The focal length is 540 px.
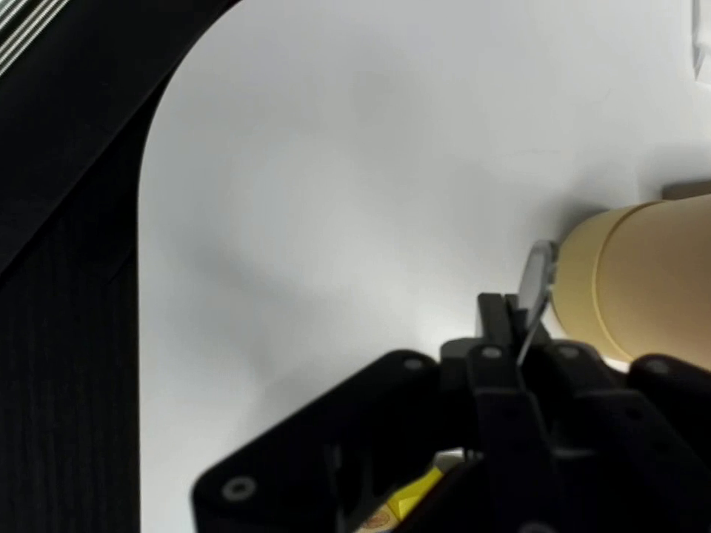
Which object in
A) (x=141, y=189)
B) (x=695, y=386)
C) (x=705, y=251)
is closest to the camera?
(x=695, y=386)

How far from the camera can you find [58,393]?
971 millimetres

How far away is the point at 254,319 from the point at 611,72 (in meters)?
0.271

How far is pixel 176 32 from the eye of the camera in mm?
291

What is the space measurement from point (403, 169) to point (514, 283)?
3.76 inches

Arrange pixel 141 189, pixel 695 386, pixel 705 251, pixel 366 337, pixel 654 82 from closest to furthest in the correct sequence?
1. pixel 695 386
2. pixel 705 251
3. pixel 141 189
4. pixel 366 337
5. pixel 654 82

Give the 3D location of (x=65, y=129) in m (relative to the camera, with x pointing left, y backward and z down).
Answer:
(0.141, -0.278, -0.067)

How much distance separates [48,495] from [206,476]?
1.071m

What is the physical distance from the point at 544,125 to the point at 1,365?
97.6 cm

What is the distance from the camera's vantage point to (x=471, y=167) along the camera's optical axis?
31.9 cm

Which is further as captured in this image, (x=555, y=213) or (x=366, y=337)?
(x=555, y=213)

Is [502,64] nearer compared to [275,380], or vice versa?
[275,380]

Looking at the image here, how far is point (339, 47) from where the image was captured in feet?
1.003

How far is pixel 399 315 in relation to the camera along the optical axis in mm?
309

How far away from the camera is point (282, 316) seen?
0.972 ft

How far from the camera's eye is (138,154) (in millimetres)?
290

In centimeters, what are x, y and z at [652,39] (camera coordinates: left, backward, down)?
(-19.6, -34.6, -15.1)

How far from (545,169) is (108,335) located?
87.4cm

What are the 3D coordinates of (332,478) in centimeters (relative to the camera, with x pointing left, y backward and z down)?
(0.4, -9.2, 3.6)

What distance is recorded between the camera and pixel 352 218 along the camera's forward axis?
0.999ft

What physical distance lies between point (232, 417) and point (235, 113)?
160 millimetres

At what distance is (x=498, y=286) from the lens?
32.1 centimetres

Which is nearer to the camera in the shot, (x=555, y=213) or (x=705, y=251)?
(x=705, y=251)
